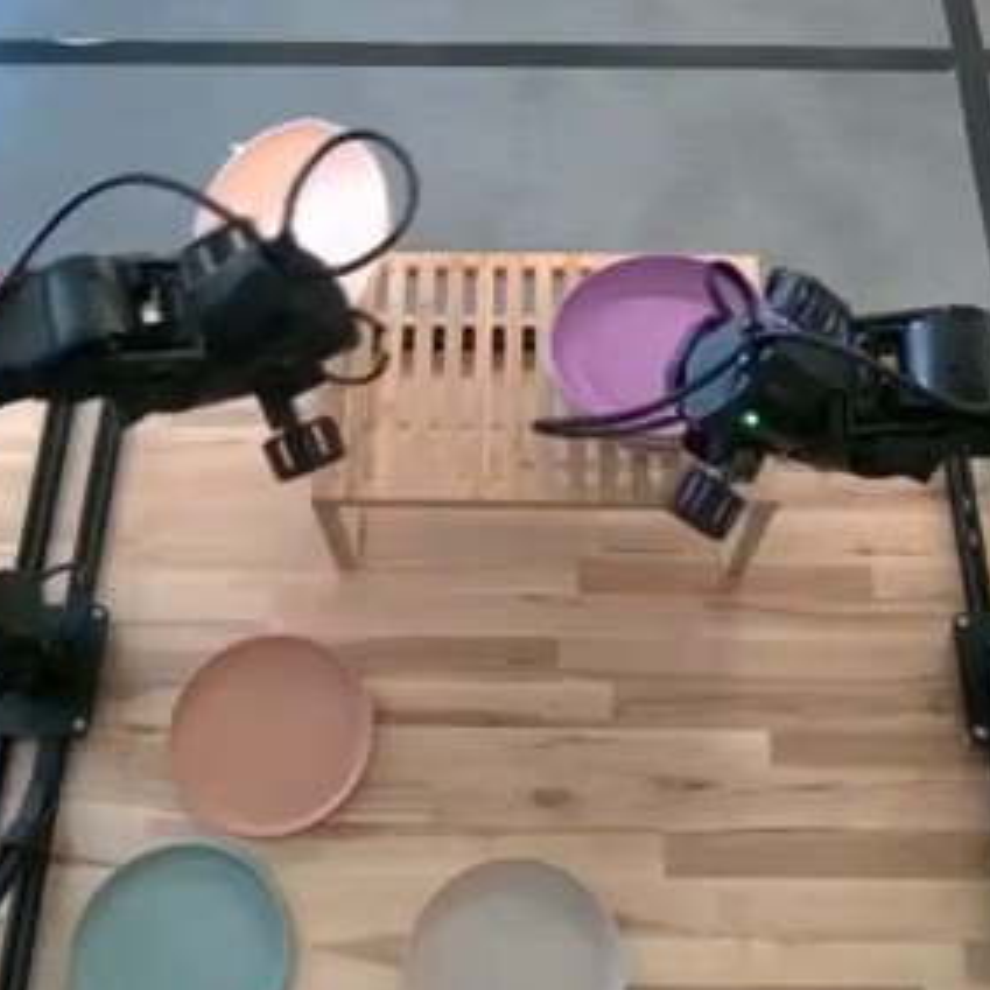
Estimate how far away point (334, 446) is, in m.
0.78
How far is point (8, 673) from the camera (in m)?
0.93
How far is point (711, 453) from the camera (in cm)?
73.9
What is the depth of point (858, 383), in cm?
60.7
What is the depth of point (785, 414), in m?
0.61
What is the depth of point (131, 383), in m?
0.63
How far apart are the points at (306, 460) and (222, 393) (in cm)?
9.7
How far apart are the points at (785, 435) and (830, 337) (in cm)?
15.5
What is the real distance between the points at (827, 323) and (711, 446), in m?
0.11
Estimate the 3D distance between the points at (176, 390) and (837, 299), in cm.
42.8
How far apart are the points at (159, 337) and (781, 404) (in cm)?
36.9
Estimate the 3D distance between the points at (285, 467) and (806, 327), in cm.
36.9
